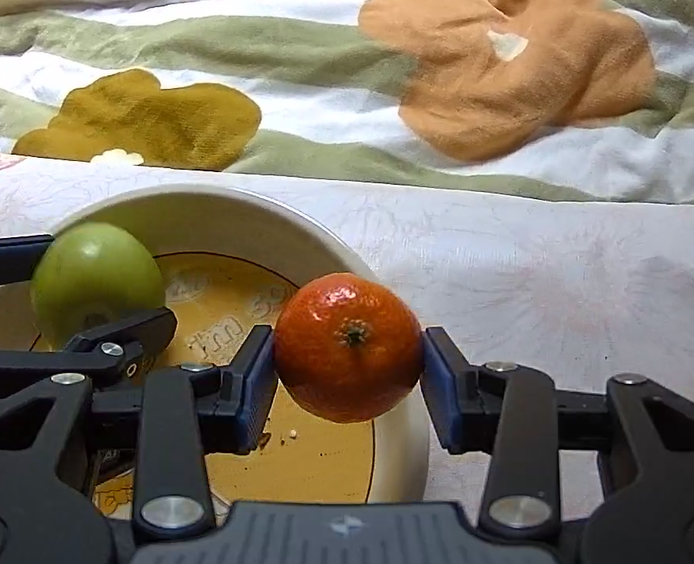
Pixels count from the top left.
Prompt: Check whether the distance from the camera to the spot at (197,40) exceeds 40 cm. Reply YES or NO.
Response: YES

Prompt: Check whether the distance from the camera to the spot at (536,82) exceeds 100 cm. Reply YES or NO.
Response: NO

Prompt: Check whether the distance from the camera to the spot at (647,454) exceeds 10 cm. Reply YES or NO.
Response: NO

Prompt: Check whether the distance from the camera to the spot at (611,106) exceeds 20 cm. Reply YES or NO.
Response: YES

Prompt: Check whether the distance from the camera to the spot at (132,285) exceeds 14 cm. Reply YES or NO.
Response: YES

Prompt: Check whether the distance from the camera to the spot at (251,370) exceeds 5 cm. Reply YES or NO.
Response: YES

